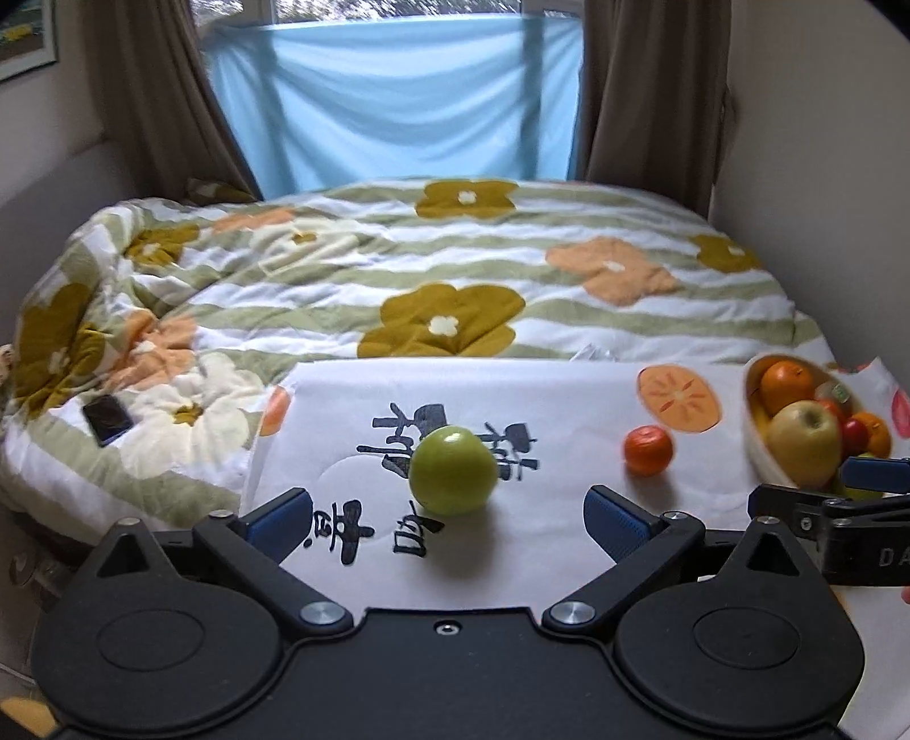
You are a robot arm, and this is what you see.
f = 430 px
Tell me the width of the green apple at pixel (453, 476) in the real world.
about 5.5 centimetres

Farther one, the green apple at pixel (453, 476) or the flowered quilt at pixel (181, 312)?
the flowered quilt

